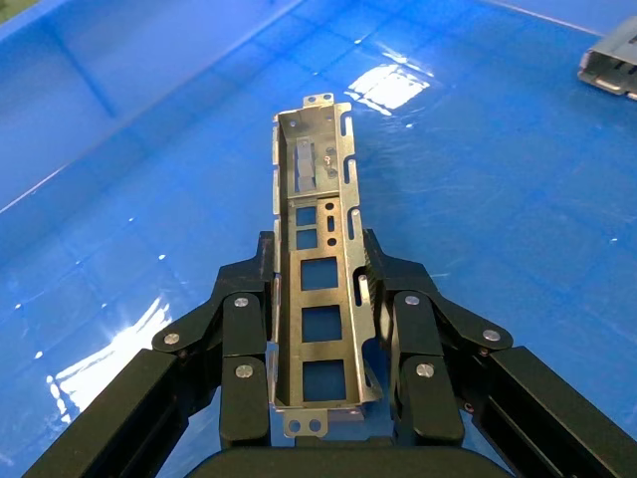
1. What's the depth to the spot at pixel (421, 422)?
3.4 in or so.
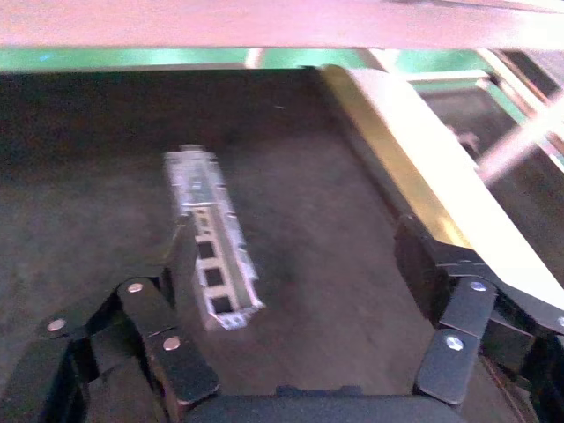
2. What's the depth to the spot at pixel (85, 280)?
9.2 in or so.
